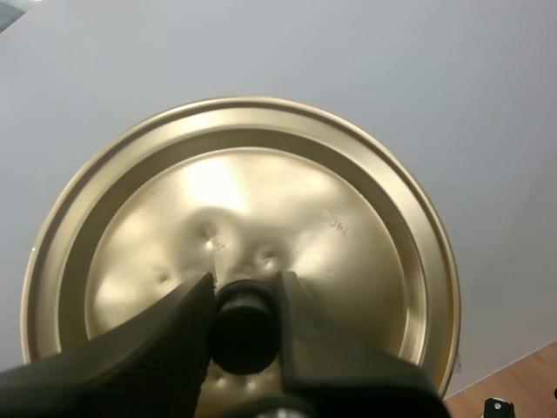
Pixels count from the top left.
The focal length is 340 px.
<question>From this vantage point, how far off is the point at x=277, y=86? Reply in plain English.</question>
<answer>That's 36.6 cm.</answer>
<question>From this vantage point, how far off is the point at x=524, y=284? Reply in plain English.</question>
<answer>That's 52.0 cm.</answer>
<question>From this vantage point, how far off is the point at x=520, y=355? Reply in plain English.</question>
<answer>That's 57.9 cm.</answer>
<question>From this vantage point, how far off is the point at x=506, y=314? Reply in plain English.</question>
<answer>That's 54.0 cm.</answer>
<question>From this vantage point, how far off is the point at x=95, y=141? Reply in plain English.</question>
<answer>That's 36.0 cm.</answer>
<question>From this vantage point, how far off is the point at x=517, y=62? Reply in plain English.</question>
<answer>That's 39.1 cm.</answer>
<question>depth of the point at x=424, y=80
Reply in plain English.</question>
<answer>About 38.6 cm from the camera.</answer>
